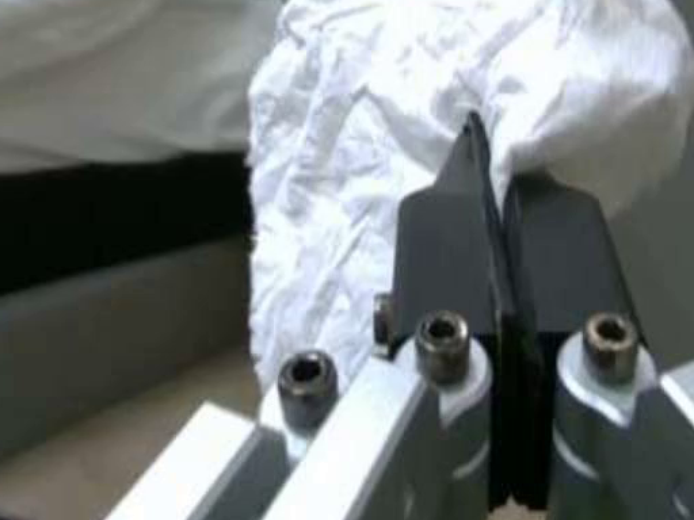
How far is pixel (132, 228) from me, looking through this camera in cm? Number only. 113.9
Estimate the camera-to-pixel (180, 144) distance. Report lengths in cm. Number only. 113.9
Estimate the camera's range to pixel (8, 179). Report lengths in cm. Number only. 99.9
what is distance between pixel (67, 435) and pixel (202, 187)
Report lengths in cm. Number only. 36.8
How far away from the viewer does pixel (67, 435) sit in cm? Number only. 110.4
